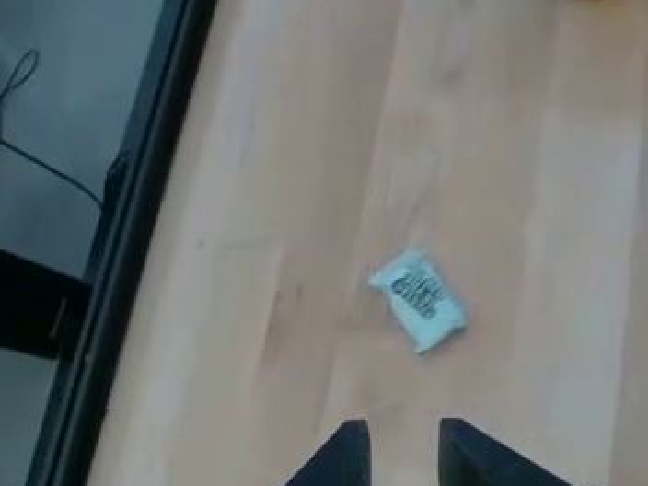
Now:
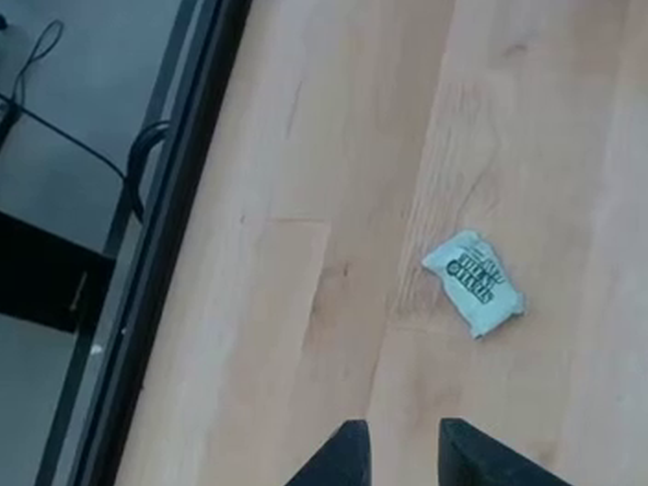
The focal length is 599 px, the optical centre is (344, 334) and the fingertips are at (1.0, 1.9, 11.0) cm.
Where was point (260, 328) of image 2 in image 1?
[219, 348]
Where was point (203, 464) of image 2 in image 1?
[166, 481]
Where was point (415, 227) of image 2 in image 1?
[362, 248]
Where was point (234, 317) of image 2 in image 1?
[194, 338]
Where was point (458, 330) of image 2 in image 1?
[404, 346]
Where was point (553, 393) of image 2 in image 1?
[494, 403]
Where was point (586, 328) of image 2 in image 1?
[523, 341]
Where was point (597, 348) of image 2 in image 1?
[534, 360]
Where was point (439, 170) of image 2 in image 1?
[383, 193]
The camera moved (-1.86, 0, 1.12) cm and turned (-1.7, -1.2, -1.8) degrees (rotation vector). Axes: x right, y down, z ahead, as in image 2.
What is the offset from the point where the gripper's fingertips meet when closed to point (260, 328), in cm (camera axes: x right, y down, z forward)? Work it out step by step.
Same point in image 1: (219, 348)
Lens distortion: small
Corrected for the turn = (219, 348) rotated by (1.7, 1.2, 1.8) degrees = (232, 326)
Parallax in x = 232 - 260 = -28 px
Pixels from centre = 232 - 344 = -112 px
Depth = (focal length * move right - pixels from centre * move ahead) / parallax = (599 * (-1.86) - (-112) * 1.12) / (-28) = (-1114.14 - (-125.44)) / (-28) = -988.7 / (-28) = 35.3 cm
Right of the camera = (x - centre x) * depth / focal length = (260 - 344) * 35.3 / 599 = -5.0 cm
Down from the camera = (y - centre y) * depth / focal length = (328 - 334) * 35.3 / 599 = -0.4 cm
Offset = (right, down, depth) - fingertips = (-5.0, -0.4, 35.3) - (1.0, 1.9, 11.0) = (-6.0, -2.3, 24.3) cm
Between the fingers? no
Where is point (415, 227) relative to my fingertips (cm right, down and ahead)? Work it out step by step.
Same point in image 1: (362, 248)
Lens distortion: small
Corrected for the turn = (362, 248) rotated by (1.7, 1.2, 1.8) degrees = (378, 231)
Parallax in x = 378 - 415 = -37 px
Pixels from centre = 378 - 344 = 34 px
Depth = (focal length * move right - pixels from centre * move ahead) / parallax = (599 * (-1.86) - 34 * 1.12) / (-37) = (-1114.14 - 38.08) / (-37) = -1152.22 / (-37) = 31.1 cm
Right of the camera = (x - centre x) * depth / focal length = (415 - 344) * 31.1 / 599 = 3.7 cm
Down from the camera = (y - centre y) * depth / focal length = (227 - 334) * 31.1 / 599 = -5.6 cm
Offset = (right, down, depth) - fingertips = (3.7, -5.6, 31.1) - (1.0, 1.9, 11.0) = (2.7, -7.5, 20.1) cm
Between the fingers? no
